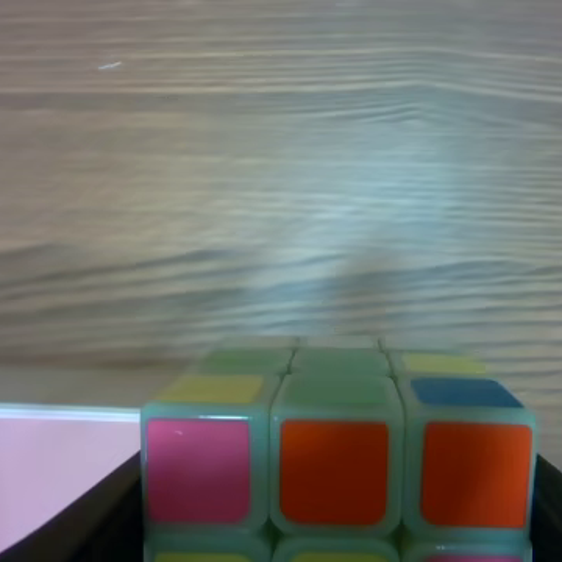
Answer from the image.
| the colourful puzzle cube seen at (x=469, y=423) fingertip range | 0.036 metres |
